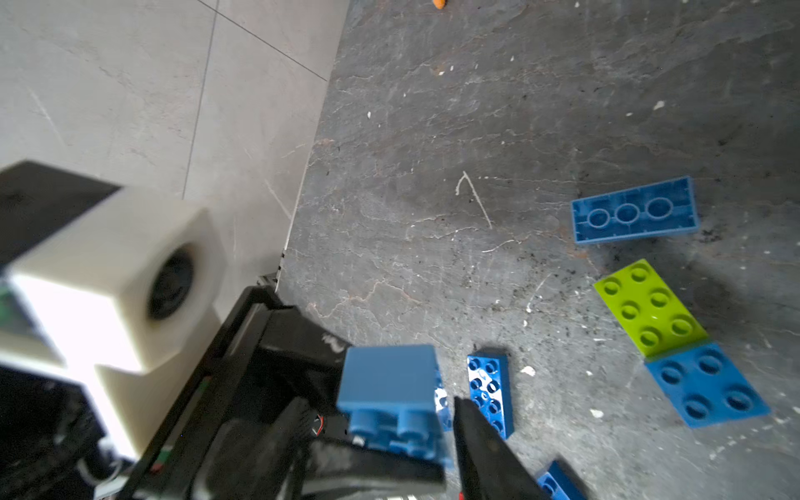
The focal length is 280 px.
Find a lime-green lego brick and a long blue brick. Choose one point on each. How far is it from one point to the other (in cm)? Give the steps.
Lime-green lego brick: pixel (659, 325), depth ≈ 17.0 cm
Long blue brick: pixel (648, 211), depth ≈ 19.0 cm
Gap in the image plane ≈ 6.9 cm
Depth gap = 19.0 − 17.0 = 2.0 cm
Straight-line distance = √(gap in the image plane² + depth gap²) = √(6.9² + 2.0²) = 7.2 cm
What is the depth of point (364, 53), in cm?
45.8
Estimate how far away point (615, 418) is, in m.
0.21
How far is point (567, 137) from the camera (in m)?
0.24
